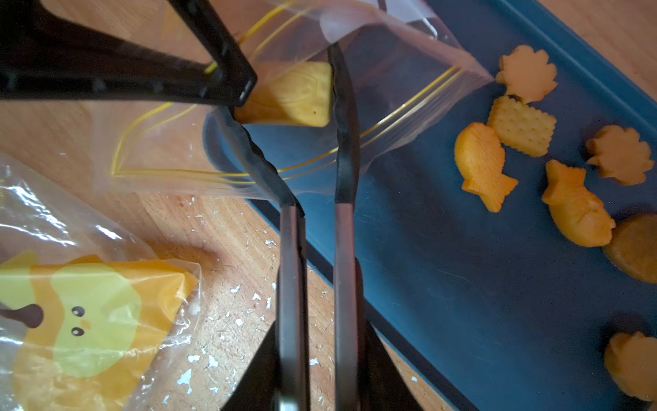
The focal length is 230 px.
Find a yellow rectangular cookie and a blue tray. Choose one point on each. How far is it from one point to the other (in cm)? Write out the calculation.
Yellow rectangular cookie: at (523, 126), depth ~ 18.3 cm
Blue tray: at (498, 304), depth ~ 18.1 cm
Gap in the image plane ~ 13.3 cm
Depth gap = 18.3 - 18.1 = 0.2 cm
Straight-line distance = sqrt(gap in the image plane**2 + depth gap**2) = sqrt(13.3**2 + 0.2**2) = 13.3 cm
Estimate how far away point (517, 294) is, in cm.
18.2
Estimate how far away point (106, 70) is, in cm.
6.4
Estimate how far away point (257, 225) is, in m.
0.191
